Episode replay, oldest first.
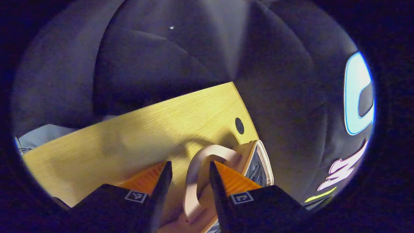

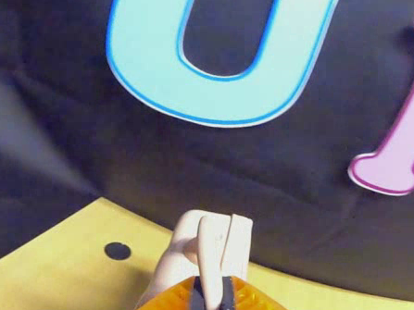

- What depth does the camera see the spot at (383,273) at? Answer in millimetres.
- 452 mm, roughly.
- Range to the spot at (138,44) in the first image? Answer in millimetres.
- The camera is 229 mm from the spot at (138,44) in the first image.
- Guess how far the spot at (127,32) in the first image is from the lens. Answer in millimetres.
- Depth: 180 mm.
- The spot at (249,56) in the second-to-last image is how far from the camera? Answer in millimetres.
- Depth: 301 mm.
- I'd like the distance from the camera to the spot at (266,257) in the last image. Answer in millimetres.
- About 530 mm.
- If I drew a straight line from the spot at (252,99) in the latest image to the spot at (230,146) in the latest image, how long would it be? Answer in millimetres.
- Around 82 mm.
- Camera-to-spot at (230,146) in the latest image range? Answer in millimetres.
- 402 mm.
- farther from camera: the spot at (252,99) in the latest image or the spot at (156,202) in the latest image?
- The spot at (156,202) in the latest image is more distant.
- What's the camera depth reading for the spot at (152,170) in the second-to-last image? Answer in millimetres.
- Roughly 101 mm.
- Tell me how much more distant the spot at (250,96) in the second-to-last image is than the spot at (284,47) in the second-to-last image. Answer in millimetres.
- Roughly 171 mm farther from the camera.
